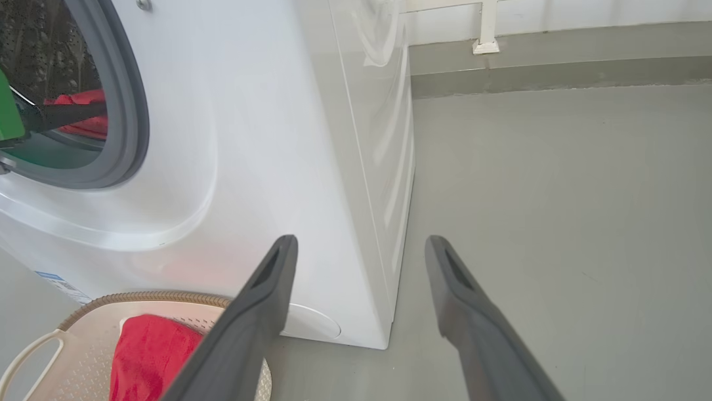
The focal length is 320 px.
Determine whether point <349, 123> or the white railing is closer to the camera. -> Point <349, 123>
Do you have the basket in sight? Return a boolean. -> True
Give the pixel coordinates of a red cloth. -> <86, 126>
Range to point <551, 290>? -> 43.9cm
